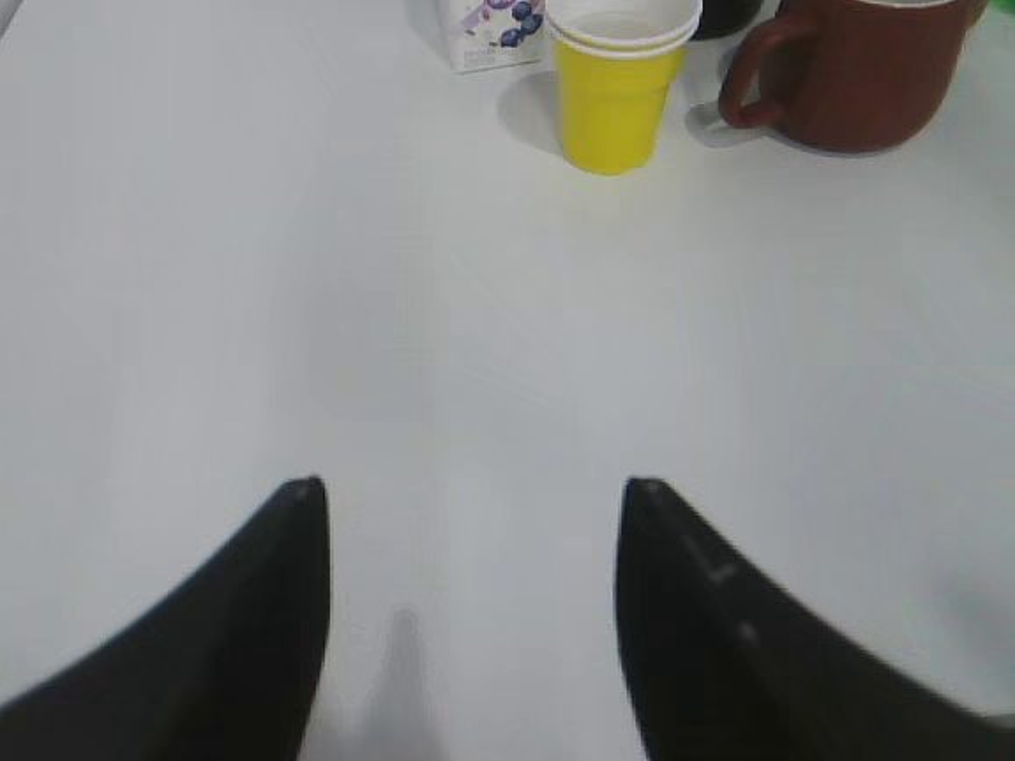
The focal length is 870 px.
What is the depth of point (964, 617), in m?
0.28
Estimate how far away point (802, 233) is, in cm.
40.9
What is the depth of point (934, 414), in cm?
33.7
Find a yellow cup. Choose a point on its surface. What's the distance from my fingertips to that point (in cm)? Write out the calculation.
Where the fingertips would meet: pixel (466, 536), depth: about 12.0 cm
Yellow cup: pixel (615, 66), depth: about 39.0 cm
Ahead = object depth - fingertip depth = 39.0 - 12.0 = 27.0 cm
Right of the fingertips: about 7.1 cm
Down from the fingertips: about -14.0 cm
Total distance = sqrt(ahead^2 + right^2 + down^2) = sqrt(27.0^2 + 7.1^2 + (-14.0)^2) = 31.2 cm
